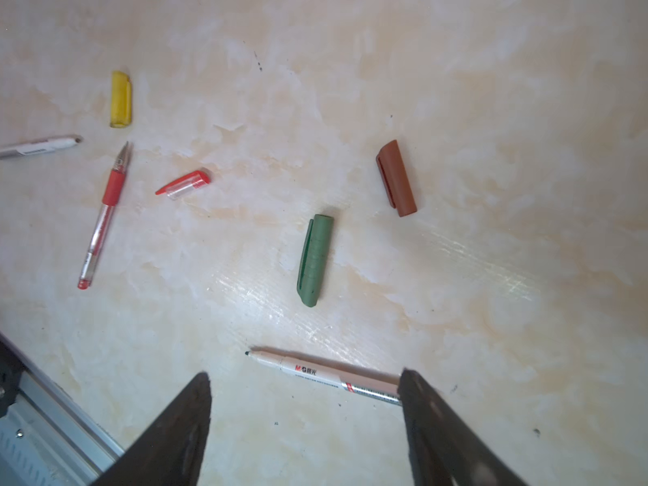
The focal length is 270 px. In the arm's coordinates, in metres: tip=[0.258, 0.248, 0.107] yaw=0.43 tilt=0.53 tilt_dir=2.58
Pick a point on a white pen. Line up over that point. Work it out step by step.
White pen: pixel (325, 372)
Going straight down, the gripper lands at: (347, 309)
Offset right in the image ~ -0.014 m
Offset up in the image ~ -0.041 m
Image right, in the arm's axes = (cos(yaw), sin(yaw)) = (cos(0.43), sin(0.43)) = (0.909, 0.417)
Image up, in the arm's axes = (-sin(yaw), cos(yaw)) = (-0.417, 0.909)
Move = offset right * image right + offset up * image up = -0.014 * (0.909, 0.417) + (-0.041) * (-0.417, 0.909) = (0.004, -0.043) m
Goal = tip + move = (0.258, 0.248) + (0.004, -0.043) = (0.262, 0.205) m
Distance to move = sqrt(0.004**2 + (-0.043)**2) = 0.043 m
Lined up already (within 0.02 m)? 0.043 >= 0.02, so no
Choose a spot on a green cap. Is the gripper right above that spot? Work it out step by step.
Green cap: pixel (315, 260)
Going straight down, the gripper lands at: (347, 309)
Offset right in the image ~ -0.019 m
Offset up in the image ~ 0.032 m
Image right, in the arm's axes = (cos(yaw), sin(yaw)) = (cos(0.43), sin(0.43)) = (0.909, 0.417)
Image up, in the arm's axes = (-sin(yaw), cos(yaw)) = (-0.417, 0.909)
Move = offset right * image right + offset up * image up = -0.019 * (0.909, 0.417) + 0.032 * (-0.417, 0.909) = (-0.031, 0.021) m
Goal = tip + move = (0.258, 0.248) + (-0.031, 0.021) = (0.227, 0.269) m
Distance to move = sqrt((-0.031)**2 + 0.021**2) = 0.037 m
Lined up (within 0.02 m)? 0.037 >= 0.02, so no
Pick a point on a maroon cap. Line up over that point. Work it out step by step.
Maroon cap: pixel (395, 177)
Going straight down, the gripper lands at: (347, 309)
Offset right in the image ~ 0.030 m
Offset up in the image ~ 0.081 m
Image right, in the arm's axes = (cos(yaw), sin(yaw)) = (cos(0.43), sin(0.43)) = (0.909, 0.417)
Image up, in the arm's axes = (-sin(yaw), cos(yaw)) = (-0.417, 0.909)
Move = offset right * image right + offset up * image up = 0.030 * (0.909, 0.417) + 0.081 * (-0.417, 0.909) = (-0.007, 0.086) m
Goal = tip + move = (0.258, 0.248) + (-0.007, 0.086) = (0.251, 0.334) m
Distance to move = sqrt((-0.007)**2 + 0.086**2) = 0.086 m
Lined up already (within 0.02 m)? 0.086 >= 0.02, so no
